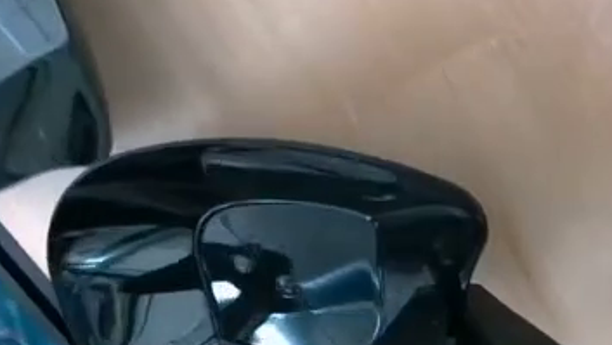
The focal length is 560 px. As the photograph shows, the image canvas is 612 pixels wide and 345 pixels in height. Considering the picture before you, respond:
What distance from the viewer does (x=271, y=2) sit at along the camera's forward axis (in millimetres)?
115

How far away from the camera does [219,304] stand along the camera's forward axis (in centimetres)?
11.4

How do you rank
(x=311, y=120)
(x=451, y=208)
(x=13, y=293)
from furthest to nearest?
1. (x=13, y=293)
2. (x=311, y=120)
3. (x=451, y=208)

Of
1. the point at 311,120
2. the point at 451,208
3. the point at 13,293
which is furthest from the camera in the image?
the point at 13,293

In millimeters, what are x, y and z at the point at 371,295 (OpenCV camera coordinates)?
(12, 23, 103)

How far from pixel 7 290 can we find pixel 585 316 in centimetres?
13.9

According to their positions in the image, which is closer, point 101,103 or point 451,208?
point 451,208

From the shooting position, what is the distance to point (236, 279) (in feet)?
0.36

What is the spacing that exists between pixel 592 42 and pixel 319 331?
0.07m

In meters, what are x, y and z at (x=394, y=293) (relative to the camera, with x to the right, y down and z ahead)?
(0.016, 0.022, 0.102)

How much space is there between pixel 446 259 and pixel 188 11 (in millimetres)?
73

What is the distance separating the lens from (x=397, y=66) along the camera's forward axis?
109 millimetres

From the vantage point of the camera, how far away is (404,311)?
88 mm

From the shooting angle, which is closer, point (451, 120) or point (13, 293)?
point (451, 120)

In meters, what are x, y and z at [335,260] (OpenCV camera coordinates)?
(0.006, 0.016, 0.104)

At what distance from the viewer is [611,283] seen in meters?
0.11

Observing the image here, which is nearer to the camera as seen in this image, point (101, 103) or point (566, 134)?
point (566, 134)

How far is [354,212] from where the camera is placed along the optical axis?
10.1 centimetres

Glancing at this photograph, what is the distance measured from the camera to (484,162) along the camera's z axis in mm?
109

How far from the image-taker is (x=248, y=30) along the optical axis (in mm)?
119

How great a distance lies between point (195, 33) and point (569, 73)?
75 mm

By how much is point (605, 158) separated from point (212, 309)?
82 millimetres

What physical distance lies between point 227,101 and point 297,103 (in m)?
0.02
